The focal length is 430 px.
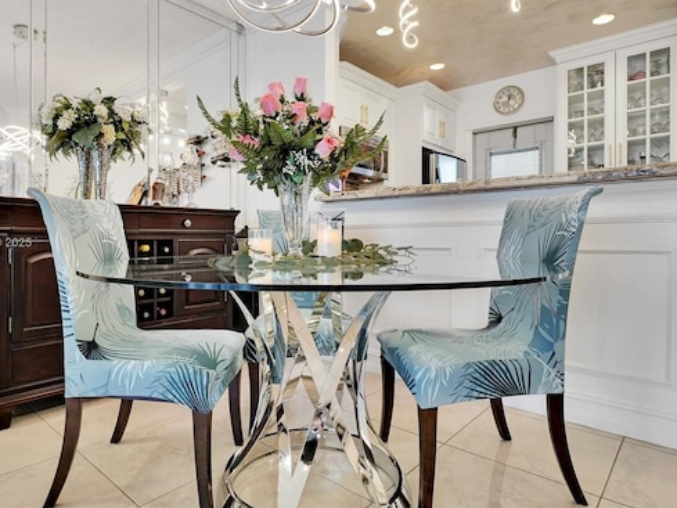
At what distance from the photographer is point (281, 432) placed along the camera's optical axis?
1311 millimetres

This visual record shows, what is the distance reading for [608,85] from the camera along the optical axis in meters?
4.08

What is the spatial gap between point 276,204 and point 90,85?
144cm

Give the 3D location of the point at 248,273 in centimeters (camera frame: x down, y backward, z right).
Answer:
(5, -115, -25)

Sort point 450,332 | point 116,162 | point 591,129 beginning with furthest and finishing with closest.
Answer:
point 591,129 > point 116,162 > point 450,332

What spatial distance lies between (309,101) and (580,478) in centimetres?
161

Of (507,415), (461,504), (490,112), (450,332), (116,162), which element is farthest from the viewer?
(490,112)

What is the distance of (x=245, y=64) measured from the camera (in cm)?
338

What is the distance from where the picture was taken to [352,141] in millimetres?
1510

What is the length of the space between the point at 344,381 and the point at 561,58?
419cm

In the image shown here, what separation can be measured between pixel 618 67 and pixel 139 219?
4265 mm

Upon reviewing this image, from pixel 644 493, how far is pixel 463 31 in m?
3.49

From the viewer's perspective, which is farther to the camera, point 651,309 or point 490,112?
point 490,112

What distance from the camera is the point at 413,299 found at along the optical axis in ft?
8.46

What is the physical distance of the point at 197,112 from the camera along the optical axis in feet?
10.3

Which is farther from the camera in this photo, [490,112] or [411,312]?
[490,112]

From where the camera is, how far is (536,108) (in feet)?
15.6

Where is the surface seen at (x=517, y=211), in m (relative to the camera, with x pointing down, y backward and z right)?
(-0.17, -1.72, 0.68)

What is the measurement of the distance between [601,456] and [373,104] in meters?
3.50

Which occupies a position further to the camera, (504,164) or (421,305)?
(504,164)

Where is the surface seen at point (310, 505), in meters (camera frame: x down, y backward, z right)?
(0.76, -1.31, -0.09)

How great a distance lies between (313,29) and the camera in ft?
9.81

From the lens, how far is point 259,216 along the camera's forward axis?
7.68 feet
